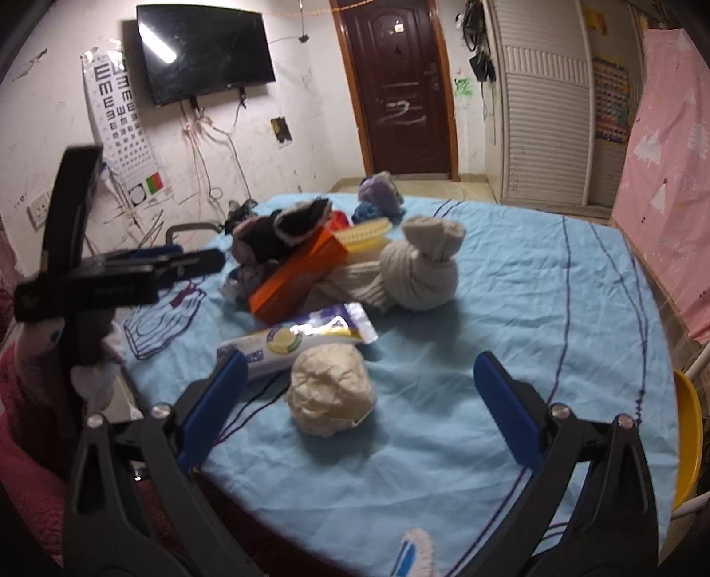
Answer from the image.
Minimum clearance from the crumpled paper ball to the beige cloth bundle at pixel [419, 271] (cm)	4.5
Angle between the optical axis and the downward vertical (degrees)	51
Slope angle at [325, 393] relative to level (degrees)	21
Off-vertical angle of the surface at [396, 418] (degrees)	90
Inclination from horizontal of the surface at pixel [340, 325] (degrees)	12
